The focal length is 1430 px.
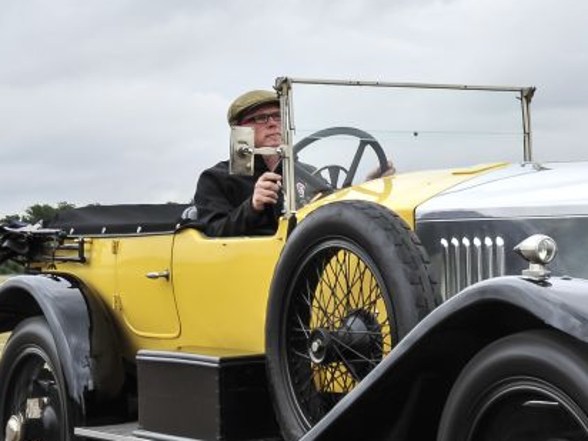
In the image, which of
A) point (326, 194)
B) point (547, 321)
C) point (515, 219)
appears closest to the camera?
point (547, 321)

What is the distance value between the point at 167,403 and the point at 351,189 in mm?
1171

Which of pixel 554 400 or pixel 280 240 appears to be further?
pixel 280 240

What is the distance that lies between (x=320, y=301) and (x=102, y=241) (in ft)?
6.51

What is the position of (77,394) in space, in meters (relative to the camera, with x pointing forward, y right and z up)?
(6.67, -0.96, -0.78)

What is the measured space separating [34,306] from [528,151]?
2.59 meters

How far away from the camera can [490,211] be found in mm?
5083

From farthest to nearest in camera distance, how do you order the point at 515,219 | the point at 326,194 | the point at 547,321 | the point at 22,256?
the point at 22,256 → the point at 326,194 → the point at 515,219 → the point at 547,321

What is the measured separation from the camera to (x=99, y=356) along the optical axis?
273 inches

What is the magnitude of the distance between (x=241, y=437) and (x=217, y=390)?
0.21 meters

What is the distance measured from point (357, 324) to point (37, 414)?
7.80 feet

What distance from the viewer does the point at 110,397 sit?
6.89 metres

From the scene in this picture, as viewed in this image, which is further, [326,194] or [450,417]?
[326,194]

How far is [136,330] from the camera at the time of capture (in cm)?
689

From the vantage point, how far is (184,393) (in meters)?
5.93

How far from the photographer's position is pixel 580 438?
409cm

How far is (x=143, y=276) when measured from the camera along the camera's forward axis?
22.1 ft

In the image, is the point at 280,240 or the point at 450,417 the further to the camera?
the point at 280,240

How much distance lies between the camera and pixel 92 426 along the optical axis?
263 inches

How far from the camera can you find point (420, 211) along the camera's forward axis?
539cm

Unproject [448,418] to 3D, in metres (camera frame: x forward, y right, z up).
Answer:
(4.39, 0.47, -0.61)

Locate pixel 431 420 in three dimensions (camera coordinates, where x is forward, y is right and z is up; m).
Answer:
(4.94, 0.47, -0.69)

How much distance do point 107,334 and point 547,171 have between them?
259cm
